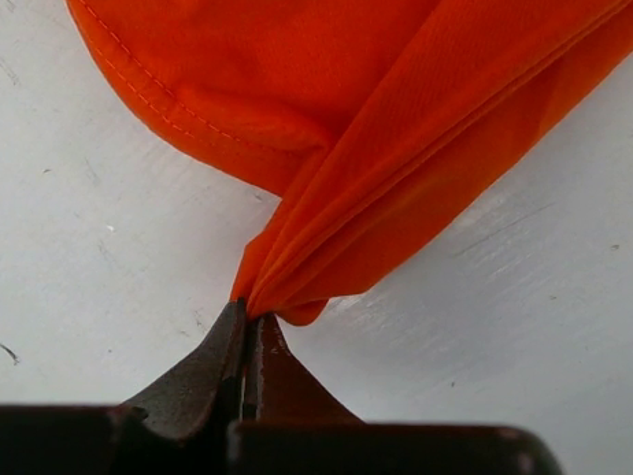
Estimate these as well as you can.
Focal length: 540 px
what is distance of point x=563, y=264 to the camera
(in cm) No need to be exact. I'd say 16 centimetres.
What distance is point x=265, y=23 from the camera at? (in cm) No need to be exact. I'd say 14 centimetres.
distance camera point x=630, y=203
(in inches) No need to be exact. I'd say 6 inches.
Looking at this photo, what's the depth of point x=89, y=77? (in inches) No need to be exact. Roughly 6 inches.
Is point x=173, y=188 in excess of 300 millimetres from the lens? no
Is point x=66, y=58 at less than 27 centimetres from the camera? yes
